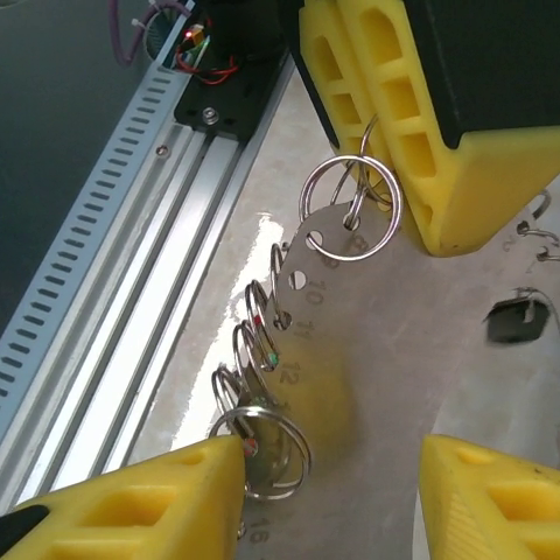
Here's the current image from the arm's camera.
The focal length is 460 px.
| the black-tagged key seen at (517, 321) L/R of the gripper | Right. |
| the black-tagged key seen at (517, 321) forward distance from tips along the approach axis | 8.0in. |
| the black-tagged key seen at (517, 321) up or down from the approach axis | Down. |
